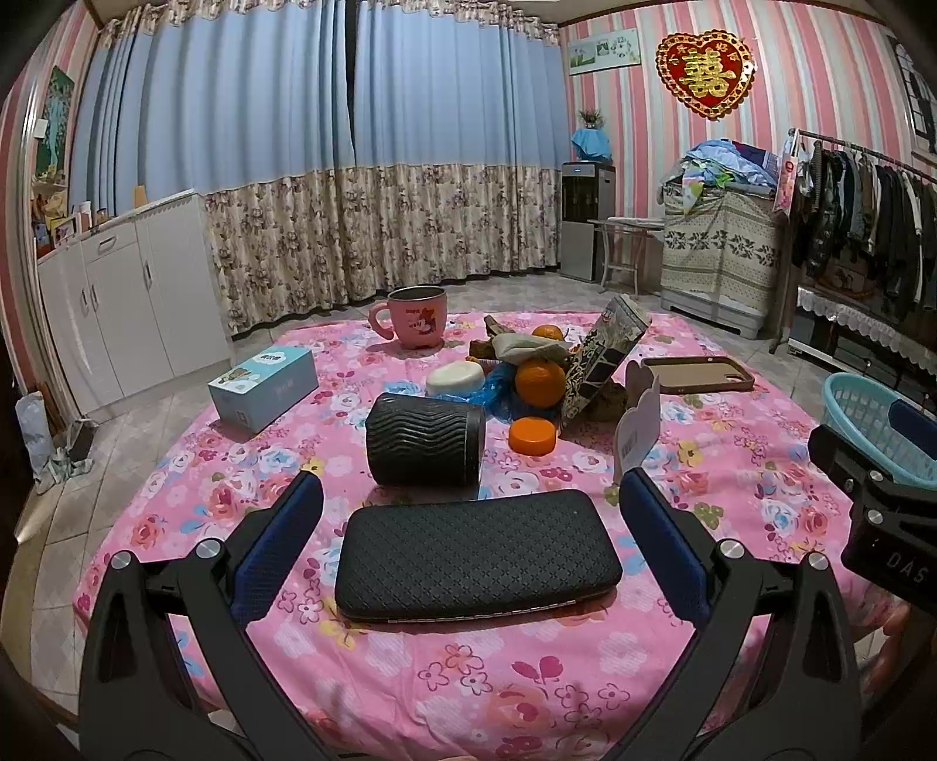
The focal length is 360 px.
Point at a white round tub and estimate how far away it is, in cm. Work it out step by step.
Location: (456, 377)
Endpoints: (425, 380), (484, 377)
Size in the image = sqrt((484 - 425)^2 + (380 - 377)^2) = 59 px
Actual size ≈ 6.0 cm
Distance from the camera = focal length * actual size / size in the image = 360 * 6.0 / 59 = 36.6 cm
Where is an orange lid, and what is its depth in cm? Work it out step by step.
Location: (532, 436)
Endpoints: (508, 431), (556, 442)
Size in the image = sqrt((556 - 508)^2 + (442 - 431)^2) = 49 px
Actual size ≈ 4.0 cm
Distance from the camera = focal length * actual size / size in the image = 360 * 4.0 / 49 = 29.4 cm
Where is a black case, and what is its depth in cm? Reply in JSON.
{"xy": [477, 556], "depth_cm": 17.4}
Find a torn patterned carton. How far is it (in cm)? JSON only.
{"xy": [603, 357], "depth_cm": 27.0}
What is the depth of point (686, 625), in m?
0.13
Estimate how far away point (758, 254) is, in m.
1.49
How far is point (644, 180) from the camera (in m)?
2.37
